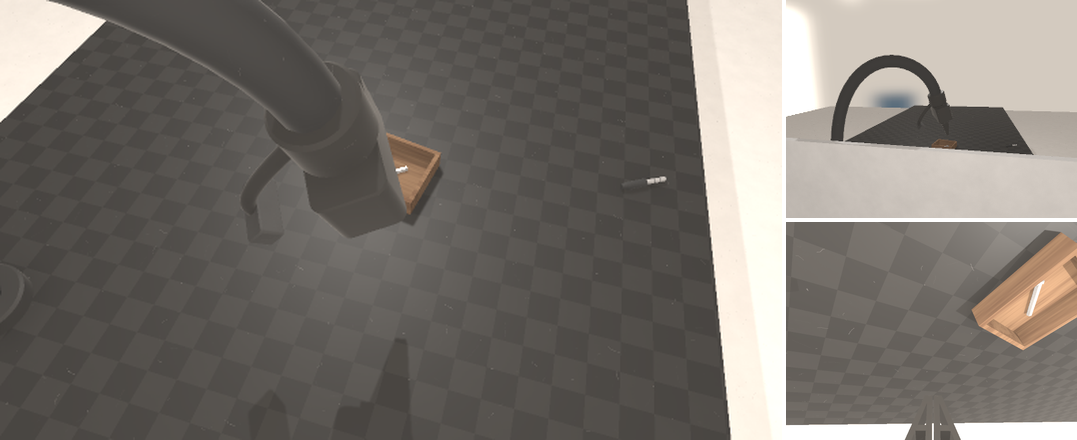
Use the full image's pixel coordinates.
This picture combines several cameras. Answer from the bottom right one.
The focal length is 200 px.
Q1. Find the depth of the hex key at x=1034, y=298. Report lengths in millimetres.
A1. 212 mm

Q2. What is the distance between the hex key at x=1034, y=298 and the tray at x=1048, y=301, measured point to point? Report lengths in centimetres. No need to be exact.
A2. 3 cm

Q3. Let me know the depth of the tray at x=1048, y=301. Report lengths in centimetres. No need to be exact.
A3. 23 cm

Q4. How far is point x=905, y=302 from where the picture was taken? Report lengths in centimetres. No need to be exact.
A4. 20 cm

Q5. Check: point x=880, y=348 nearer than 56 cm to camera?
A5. yes

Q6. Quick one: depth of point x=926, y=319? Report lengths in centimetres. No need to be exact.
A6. 22 cm

